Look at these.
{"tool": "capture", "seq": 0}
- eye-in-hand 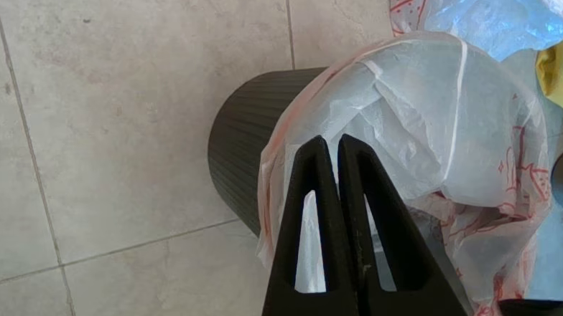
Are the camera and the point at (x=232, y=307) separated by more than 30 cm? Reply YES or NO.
YES
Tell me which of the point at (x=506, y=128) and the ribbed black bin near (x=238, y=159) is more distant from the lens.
The ribbed black bin near (x=238, y=159)
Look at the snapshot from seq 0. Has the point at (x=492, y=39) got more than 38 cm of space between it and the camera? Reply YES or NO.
YES
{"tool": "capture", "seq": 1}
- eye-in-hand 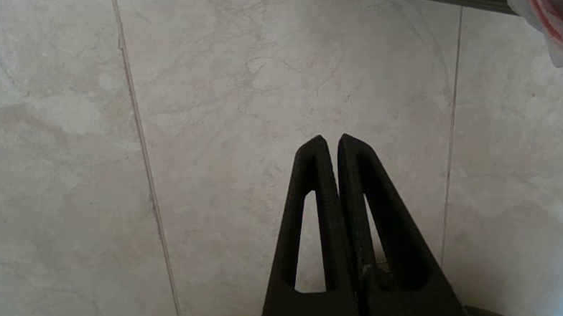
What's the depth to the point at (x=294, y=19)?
38.7 cm
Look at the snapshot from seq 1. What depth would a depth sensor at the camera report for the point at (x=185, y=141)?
39.0 cm
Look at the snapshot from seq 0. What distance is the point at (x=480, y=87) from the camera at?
34.9 cm
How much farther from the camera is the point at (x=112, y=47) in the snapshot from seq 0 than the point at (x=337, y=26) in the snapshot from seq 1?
10.9 cm
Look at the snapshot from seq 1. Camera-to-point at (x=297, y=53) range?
39.7 cm
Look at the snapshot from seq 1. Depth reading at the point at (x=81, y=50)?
34.2 cm
